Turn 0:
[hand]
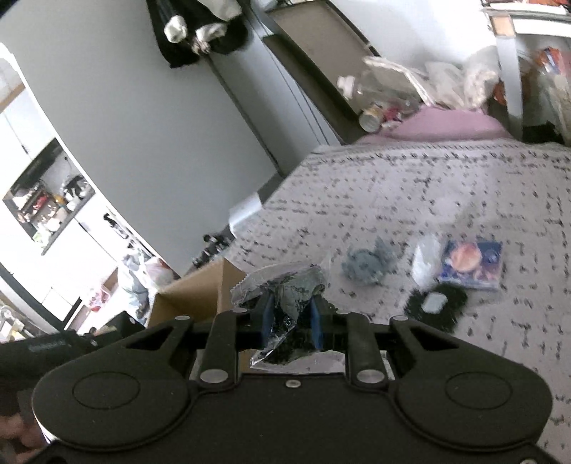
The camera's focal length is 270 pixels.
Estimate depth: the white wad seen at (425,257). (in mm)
256 mm
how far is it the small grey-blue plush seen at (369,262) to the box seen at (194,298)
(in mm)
270 mm
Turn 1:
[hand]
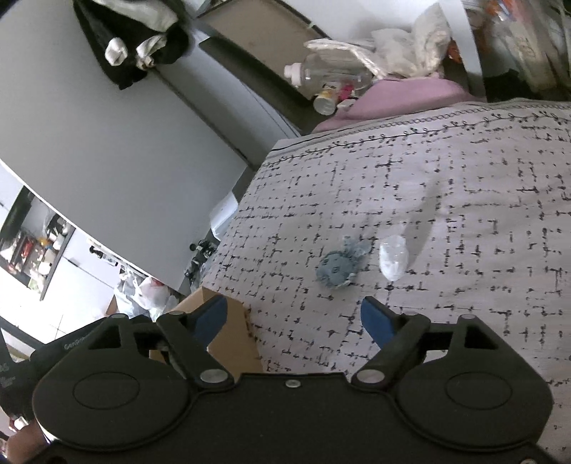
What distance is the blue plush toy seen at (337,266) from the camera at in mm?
331 mm
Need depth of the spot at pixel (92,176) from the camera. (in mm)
1000 mm
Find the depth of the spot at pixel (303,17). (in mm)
704 mm
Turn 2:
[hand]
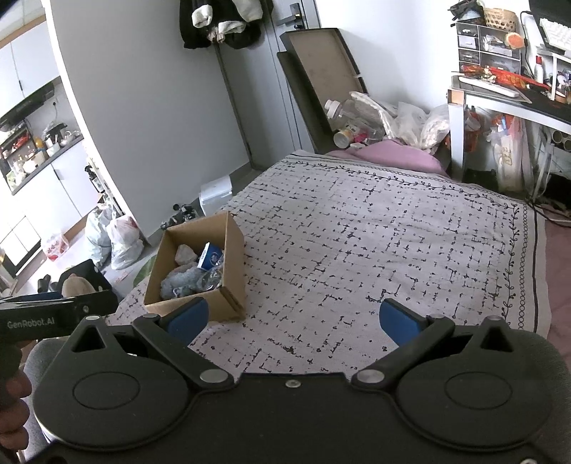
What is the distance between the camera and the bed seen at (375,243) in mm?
488 mm
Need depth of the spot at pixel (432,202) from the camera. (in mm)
517 mm
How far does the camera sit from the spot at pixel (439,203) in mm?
511 mm
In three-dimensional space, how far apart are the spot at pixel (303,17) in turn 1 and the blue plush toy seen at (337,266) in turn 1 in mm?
883 mm
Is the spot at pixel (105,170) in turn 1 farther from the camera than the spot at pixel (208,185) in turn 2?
Nope
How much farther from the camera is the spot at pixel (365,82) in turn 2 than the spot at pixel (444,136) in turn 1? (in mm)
670 mm
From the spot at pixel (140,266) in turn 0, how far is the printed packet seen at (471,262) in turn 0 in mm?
1471 mm
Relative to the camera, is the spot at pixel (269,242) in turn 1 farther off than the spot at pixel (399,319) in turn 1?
Yep
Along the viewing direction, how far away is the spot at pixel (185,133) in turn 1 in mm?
1365 mm
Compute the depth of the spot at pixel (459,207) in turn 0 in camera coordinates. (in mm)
319 mm
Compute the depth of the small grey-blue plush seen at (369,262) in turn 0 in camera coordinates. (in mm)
325 mm
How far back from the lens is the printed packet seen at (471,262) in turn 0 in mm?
233 mm
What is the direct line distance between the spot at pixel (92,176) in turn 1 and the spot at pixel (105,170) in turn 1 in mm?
75 mm
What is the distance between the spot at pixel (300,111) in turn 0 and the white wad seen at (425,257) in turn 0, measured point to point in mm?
1180 mm
